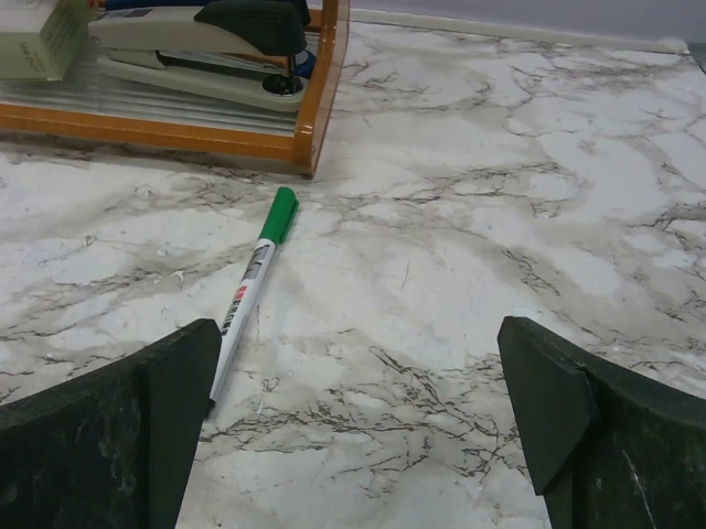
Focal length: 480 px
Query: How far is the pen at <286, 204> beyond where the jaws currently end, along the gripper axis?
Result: About 12.6 cm along the axis.
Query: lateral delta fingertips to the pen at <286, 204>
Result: Maybe 4.7 cm to the left.
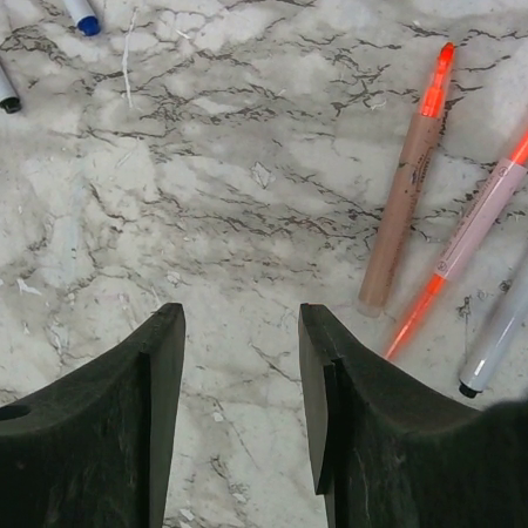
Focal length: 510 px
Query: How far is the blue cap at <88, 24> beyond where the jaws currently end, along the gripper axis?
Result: About 14.3 cm along the axis.
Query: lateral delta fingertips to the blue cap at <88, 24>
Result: Maybe 7.2 cm to the left.
